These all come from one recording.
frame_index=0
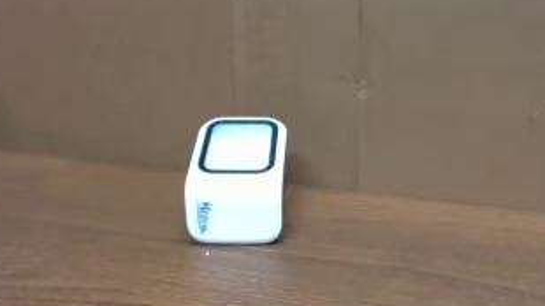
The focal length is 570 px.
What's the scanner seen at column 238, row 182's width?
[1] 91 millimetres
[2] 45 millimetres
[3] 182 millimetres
[1]
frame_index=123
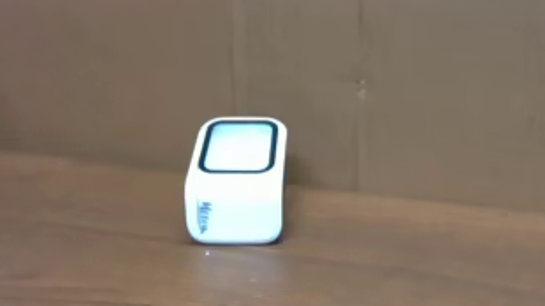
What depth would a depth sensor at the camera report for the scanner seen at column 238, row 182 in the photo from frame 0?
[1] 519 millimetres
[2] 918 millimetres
[1]
